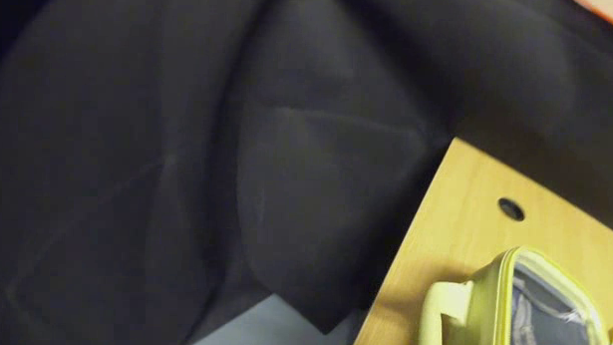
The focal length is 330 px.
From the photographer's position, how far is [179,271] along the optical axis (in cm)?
63.4

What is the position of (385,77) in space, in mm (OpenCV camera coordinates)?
(131, -203, 559)

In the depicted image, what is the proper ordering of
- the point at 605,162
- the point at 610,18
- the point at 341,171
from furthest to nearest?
the point at 341,171 > the point at 605,162 > the point at 610,18

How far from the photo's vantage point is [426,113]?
58.7 cm

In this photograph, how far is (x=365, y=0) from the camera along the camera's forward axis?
479 millimetres

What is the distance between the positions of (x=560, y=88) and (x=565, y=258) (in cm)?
34.1

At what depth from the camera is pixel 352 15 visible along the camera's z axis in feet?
1.652

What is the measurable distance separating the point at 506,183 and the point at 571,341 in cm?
38.8

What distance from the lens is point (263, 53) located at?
0.568m

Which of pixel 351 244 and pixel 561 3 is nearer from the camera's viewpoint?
pixel 561 3

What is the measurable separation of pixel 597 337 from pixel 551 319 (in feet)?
0.260

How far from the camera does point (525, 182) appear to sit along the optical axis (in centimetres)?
54.6

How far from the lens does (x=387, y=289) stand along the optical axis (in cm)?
30.7

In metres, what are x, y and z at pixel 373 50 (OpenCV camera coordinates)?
(0.099, -0.252, 0.533)

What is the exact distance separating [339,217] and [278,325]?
2.088ft

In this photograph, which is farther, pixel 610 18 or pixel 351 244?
pixel 351 244

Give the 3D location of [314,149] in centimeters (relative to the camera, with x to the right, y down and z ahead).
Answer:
(1.5, -5.3, 65.1)

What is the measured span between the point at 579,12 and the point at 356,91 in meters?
0.420

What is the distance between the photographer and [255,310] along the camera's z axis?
1.102 m

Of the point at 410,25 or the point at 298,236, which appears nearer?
the point at 410,25

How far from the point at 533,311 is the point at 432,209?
0.729ft

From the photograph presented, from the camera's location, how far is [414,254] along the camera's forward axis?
35.3 cm

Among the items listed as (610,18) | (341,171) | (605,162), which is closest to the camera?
(610,18)
